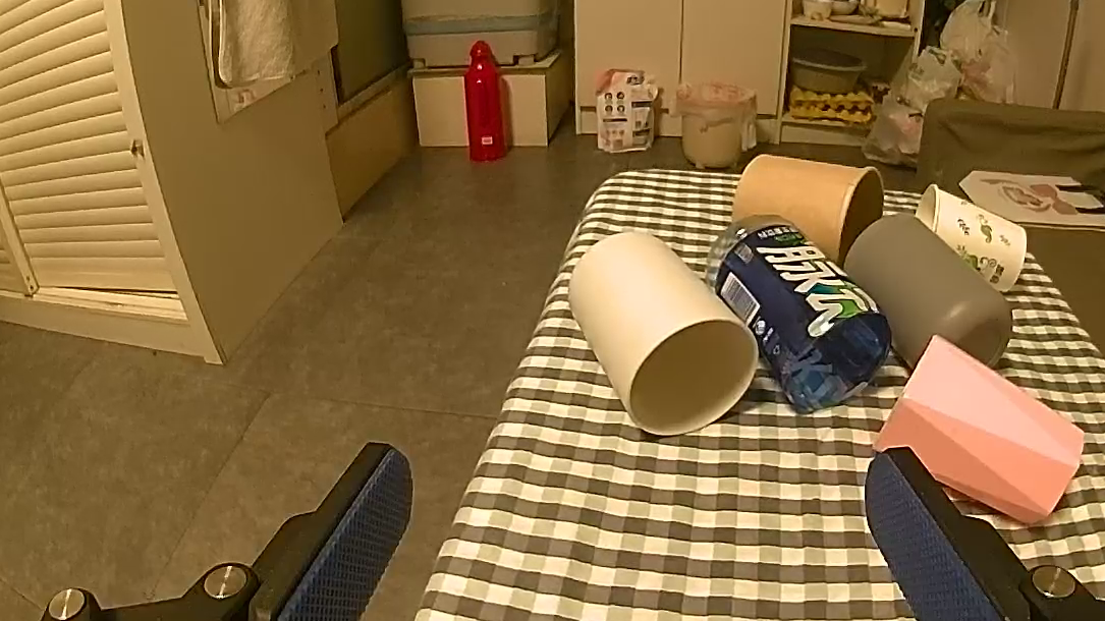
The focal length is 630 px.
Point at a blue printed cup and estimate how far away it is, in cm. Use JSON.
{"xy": [803, 314], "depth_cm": 30.3}
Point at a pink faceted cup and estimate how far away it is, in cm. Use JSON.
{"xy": [981, 431], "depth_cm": 24.5}
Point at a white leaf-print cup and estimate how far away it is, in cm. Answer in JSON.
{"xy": [971, 237], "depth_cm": 40.3}
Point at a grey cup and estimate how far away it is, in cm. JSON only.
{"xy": [930, 288], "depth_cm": 32.8}
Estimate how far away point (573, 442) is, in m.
0.308
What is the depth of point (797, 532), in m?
0.261
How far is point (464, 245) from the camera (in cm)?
150.1
